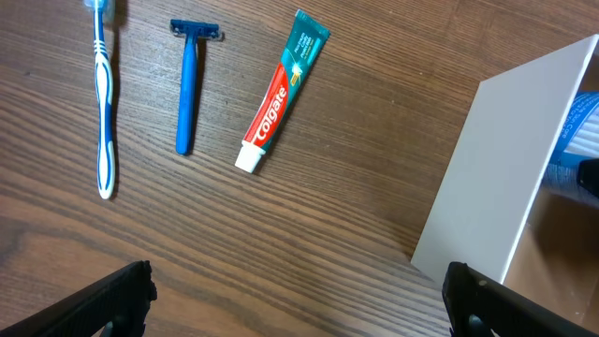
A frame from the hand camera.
Estimate how far from the lens the spot at (521, 192) is. Use centimetres. Tell me briefly.
Answer:
The z-distance from the camera to the spot at (521, 192) is 18.3 cm.
Camera distance of the spot at (220, 49)? Use centimetres. Tell me briefly.
Answer:
From the lens, the spot at (220, 49) is about 26.6 cm away.
Looking at this photo, what's the depth of the spot at (397, 211)? Use centimetres. Tell me briefly.
Answer:
The spot at (397, 211) is at a depth of 27.8 cm.
How far away does the spot at (185, 211) sit from the point where this was shot? Use centimetres. Tell me briefly.
Answer:
The spot at (185, 211) is at a depth of 26.6 cm.
